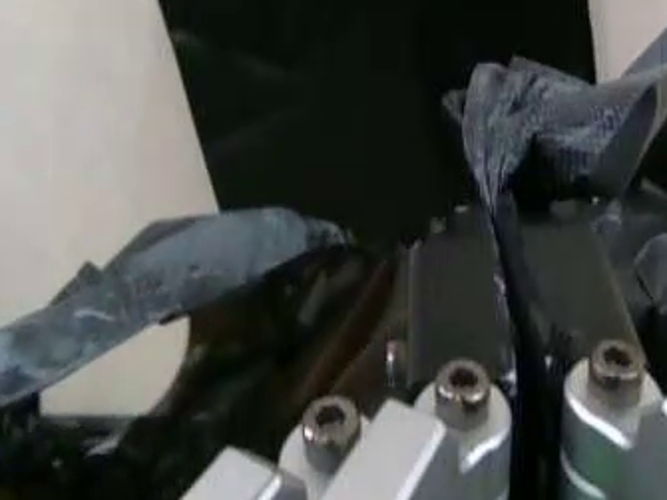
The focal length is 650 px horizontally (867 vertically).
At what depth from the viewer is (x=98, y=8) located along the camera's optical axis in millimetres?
535

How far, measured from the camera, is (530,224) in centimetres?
11.5

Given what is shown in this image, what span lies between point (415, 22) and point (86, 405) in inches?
20.30

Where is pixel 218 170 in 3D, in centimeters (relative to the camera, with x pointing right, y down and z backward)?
(-8.2, -4.4, -48.5)

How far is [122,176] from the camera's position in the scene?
0.601 metres

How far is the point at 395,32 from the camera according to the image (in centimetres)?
43.4

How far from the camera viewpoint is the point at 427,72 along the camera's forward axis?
44.3cm

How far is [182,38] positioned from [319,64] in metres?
0.091

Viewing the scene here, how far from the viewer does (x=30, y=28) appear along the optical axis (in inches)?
22.10

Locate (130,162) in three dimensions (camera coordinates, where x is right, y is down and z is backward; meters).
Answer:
(-0.174, -0.058, -0.592)

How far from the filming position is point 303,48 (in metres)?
0.449

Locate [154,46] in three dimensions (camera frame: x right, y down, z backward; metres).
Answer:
(-0.140, -0.122, -0.535)

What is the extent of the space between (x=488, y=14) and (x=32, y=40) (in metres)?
0.384

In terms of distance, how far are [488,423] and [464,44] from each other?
35.8 centimetres

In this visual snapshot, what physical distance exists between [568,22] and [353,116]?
16.9 centimetres

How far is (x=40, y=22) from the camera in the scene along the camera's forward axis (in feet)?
1.824

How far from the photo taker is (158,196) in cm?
60.0
